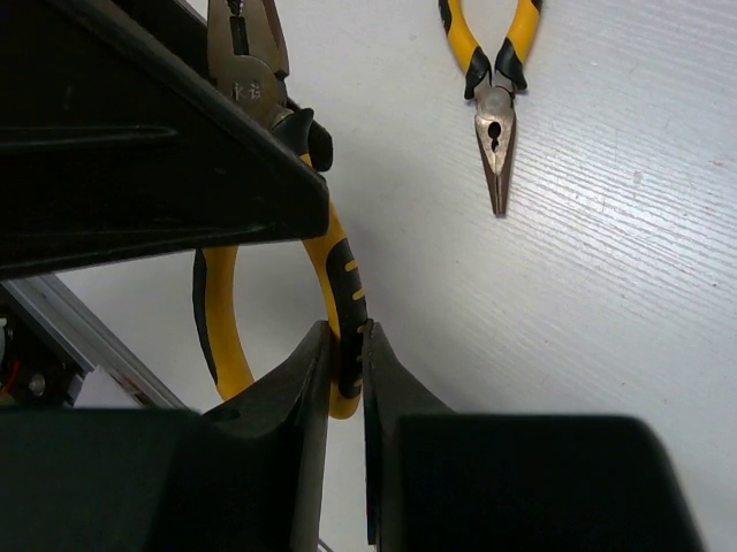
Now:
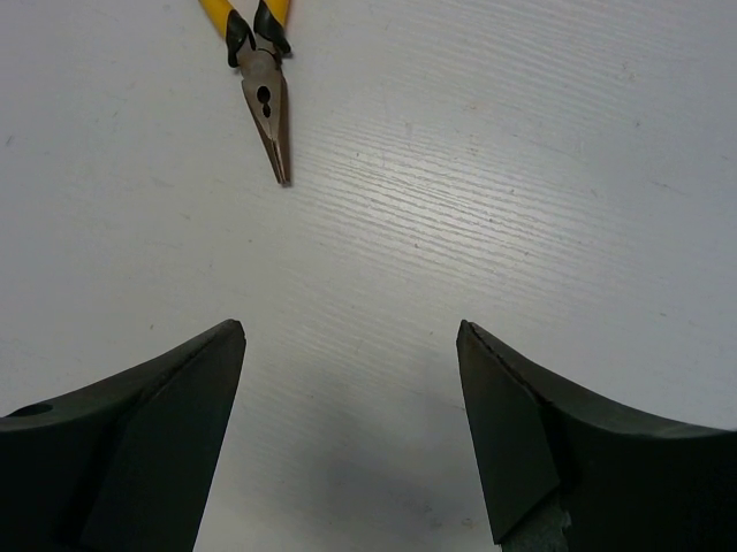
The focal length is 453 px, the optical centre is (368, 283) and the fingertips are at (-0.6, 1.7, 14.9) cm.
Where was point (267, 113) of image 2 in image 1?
[495, 147]
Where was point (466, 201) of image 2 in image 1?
[689, 261]
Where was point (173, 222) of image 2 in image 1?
[390, 233]
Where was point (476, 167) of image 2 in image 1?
[708, 227]
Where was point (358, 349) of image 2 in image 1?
[544, 381]
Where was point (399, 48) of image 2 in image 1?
[642, 93]
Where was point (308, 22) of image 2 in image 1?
[546, 58]
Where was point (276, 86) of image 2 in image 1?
[508, 123]
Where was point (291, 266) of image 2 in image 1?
[492, 291]
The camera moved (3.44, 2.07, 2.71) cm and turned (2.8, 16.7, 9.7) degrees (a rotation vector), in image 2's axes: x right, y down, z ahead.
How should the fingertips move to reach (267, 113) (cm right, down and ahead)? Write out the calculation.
In image 1: (495, 147)
Lens distortion: small
With the camera's turn undone = (495, 147) rotated by (-2.8, -16.7, -9.7) degrees = (338, 167)
Shift in x = 338 - 267 = 71 px
Pixels from centre = 338 - 368 = -30 px
Depth = (focal length * move right - pixels from centre * move ahead) / shift = (453 * 3.44 - (-30) * 2.71) / 71 = (1558.32 - (-81.3)) / 71 = 1639.62 / 71 = 23.1 cm
Right of the camera = (x - centre x) * depth / focal length = (267 - 368) * 23.1 / 453 = -5.2 cm
Down from the camera = (y - centre y) * depth / focal length = (113 - 283) * 23.1 / 453 = -8.7 cm
Offset = (right, down, depth) - fingertips = (-5.2, -8.7, 23.1) - (-0.6, 1.7, 14.9) = (-4.6, -10.4, 8.2) cm
Is that point where the fingertips would close? no
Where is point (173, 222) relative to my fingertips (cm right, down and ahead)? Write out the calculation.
In image 1: (390, 233)
Lens distortion: small
With the camera's turn undone = (390, 233) rotated by (-2.8, -16.7, -9.7) degrees = (249, 263)
Shift in x = 249 - 173 = 76 px
Pixels from centre = 249 - 368 = -119 px
Depth = (focal length * move right - pixels from centre * move ahead) / shift = (453 * 3.44 - (-119) * 2.71) / 76 = (1558.32 - (-322.49)) / 76 = 1880.81 / 76 = 24.7 cm
Right of the camera ~ -10.8 cm
Down from the camera ~ -3.3 cm
Offset = (right, down, depth) - fingertips = (-10.8, -3.3, 24.7) - (-0.6, 1.7, 14.9) = (-10.2, -5.0, 9.8) cm
Is that point where the fingertips would close? no
